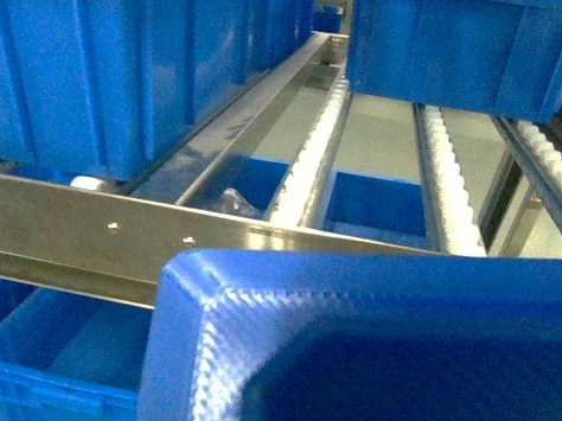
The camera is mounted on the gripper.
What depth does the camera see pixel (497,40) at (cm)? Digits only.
68
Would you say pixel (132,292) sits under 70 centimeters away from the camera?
yes
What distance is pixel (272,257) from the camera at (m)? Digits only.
0.07
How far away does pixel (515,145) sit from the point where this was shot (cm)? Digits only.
70
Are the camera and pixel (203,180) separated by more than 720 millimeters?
no
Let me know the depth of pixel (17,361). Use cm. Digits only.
78
